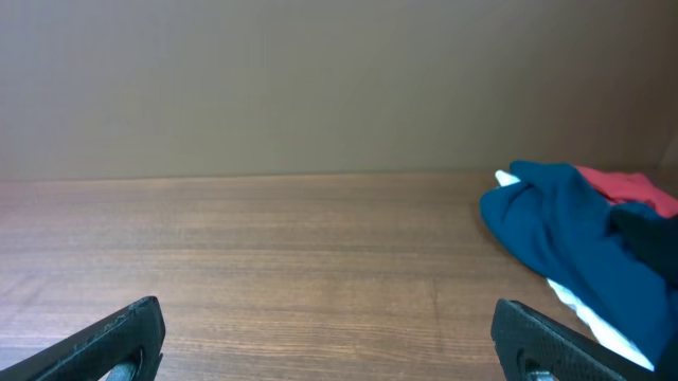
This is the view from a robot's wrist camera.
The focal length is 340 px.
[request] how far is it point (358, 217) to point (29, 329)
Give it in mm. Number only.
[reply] 384
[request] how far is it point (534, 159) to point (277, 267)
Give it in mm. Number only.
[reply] 481
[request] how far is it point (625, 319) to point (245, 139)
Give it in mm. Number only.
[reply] 554
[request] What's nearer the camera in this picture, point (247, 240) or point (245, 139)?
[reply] point (247, 240)
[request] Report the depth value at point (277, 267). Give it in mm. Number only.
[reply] 403
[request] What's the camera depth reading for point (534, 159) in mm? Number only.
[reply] 596
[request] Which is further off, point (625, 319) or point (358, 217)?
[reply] point (358, 217)
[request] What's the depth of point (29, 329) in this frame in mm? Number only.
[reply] 338
